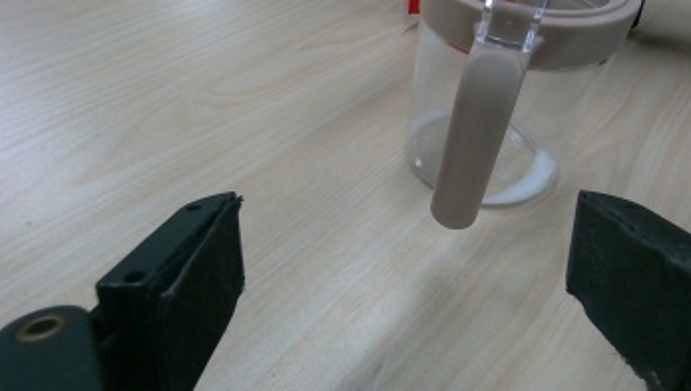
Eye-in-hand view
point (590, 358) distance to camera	153 millimeters
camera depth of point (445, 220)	162 millimeters
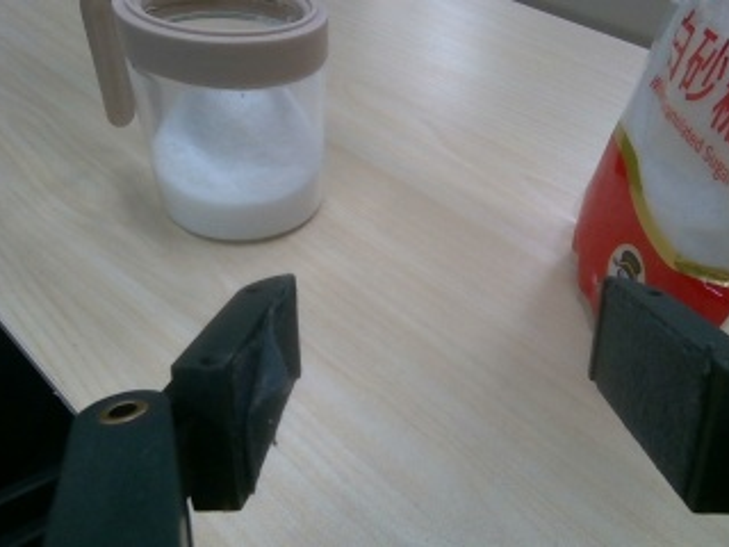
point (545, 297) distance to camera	225 millimeters
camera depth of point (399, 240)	244 millimeters
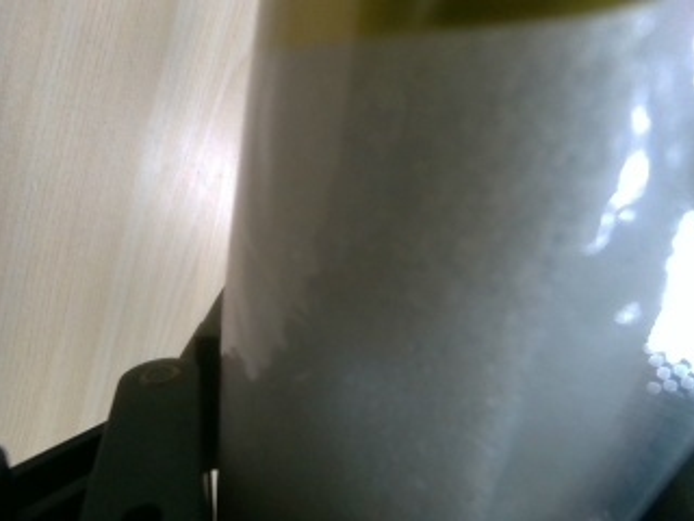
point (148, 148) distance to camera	211 millimeters
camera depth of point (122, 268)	213 millimeters
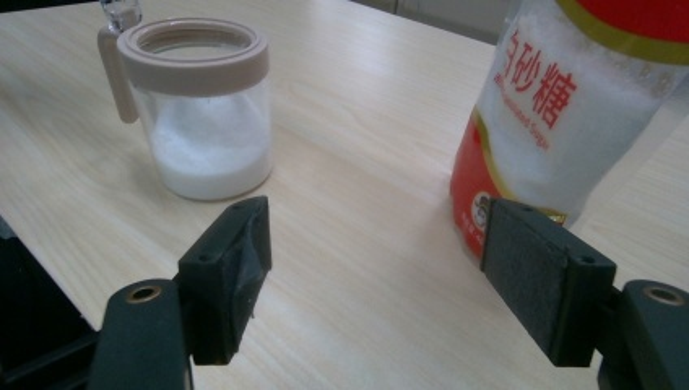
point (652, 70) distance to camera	116 millimeters
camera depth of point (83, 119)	289 millimeters
